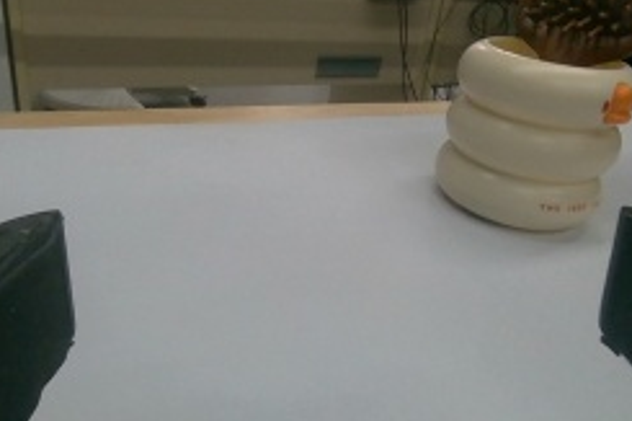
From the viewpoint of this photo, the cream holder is 303 mm away.
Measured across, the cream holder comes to 98 mm.
